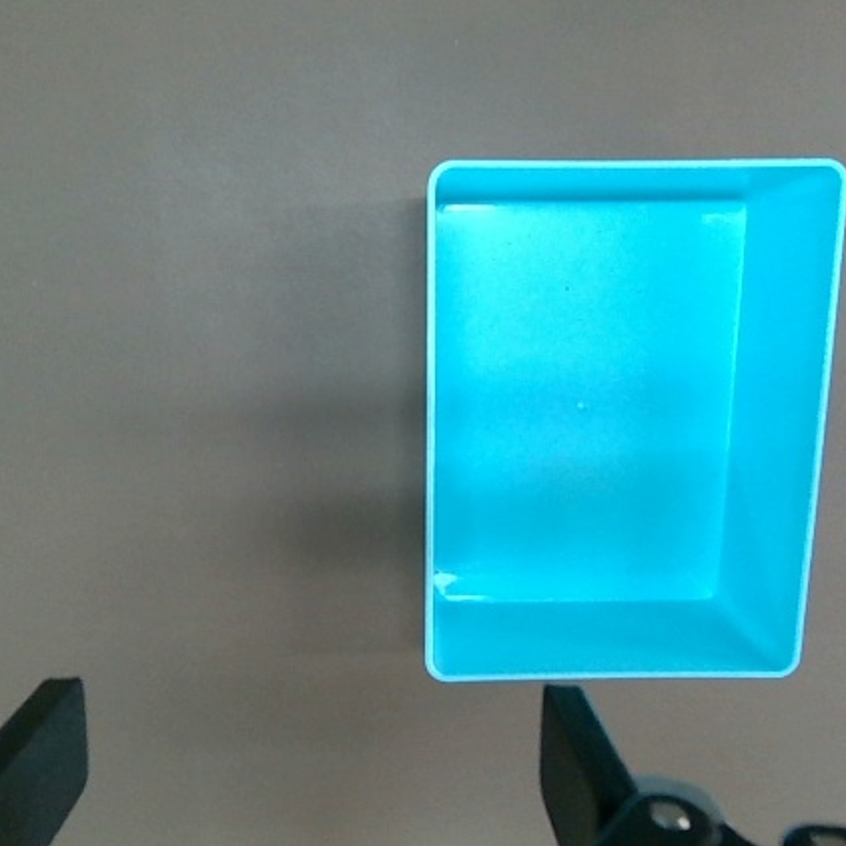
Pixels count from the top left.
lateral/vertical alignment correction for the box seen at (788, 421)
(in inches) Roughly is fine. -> 11 to the right, then 1 up
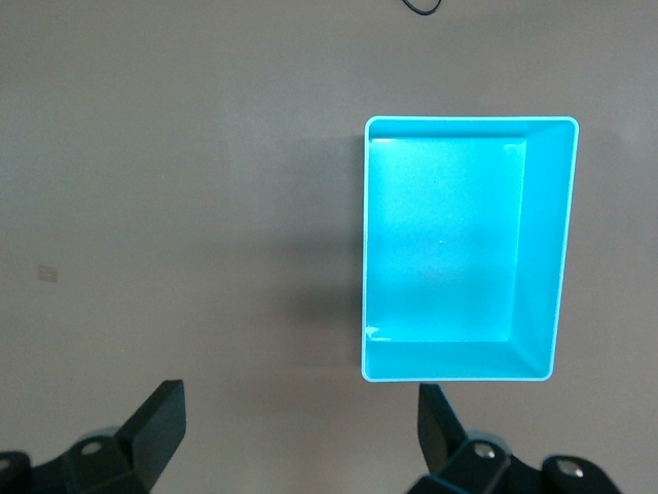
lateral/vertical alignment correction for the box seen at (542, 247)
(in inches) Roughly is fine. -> 11 to the right, then 1 up
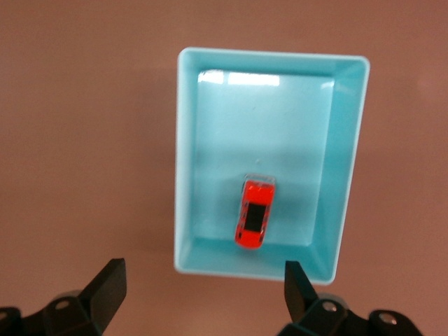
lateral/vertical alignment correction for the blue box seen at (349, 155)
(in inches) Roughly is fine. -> 7 to the right, then 2 up
